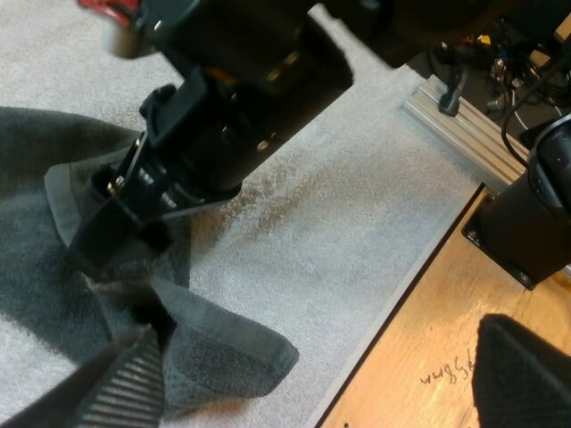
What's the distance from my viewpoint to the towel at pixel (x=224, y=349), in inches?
Roughly 13.3 in.
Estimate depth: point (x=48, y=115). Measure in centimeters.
43.3 cm from the camera.
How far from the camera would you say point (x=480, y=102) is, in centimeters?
Estimated at 109.0 cm.
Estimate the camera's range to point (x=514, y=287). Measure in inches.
Close to 20.8 in.
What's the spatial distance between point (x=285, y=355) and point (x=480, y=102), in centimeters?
About 87.3 cm.
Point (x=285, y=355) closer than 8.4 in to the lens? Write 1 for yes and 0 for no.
0
